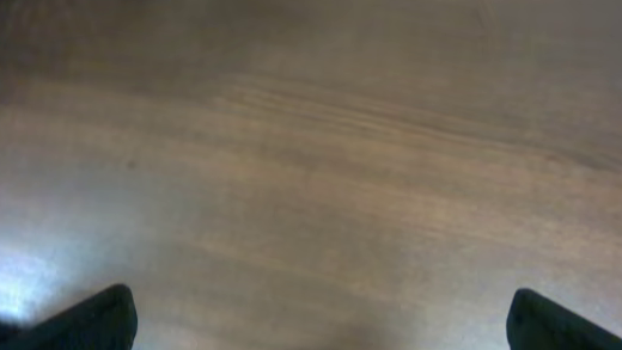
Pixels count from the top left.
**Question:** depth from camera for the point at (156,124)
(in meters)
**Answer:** 0.484 m

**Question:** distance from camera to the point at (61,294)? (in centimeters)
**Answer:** 46.1 cm

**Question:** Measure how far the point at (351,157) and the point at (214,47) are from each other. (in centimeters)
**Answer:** 22.7 cm

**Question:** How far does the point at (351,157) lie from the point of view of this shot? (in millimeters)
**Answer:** 436 mm

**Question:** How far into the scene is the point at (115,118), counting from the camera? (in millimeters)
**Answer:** 495 mm

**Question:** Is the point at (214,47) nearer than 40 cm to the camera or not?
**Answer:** No

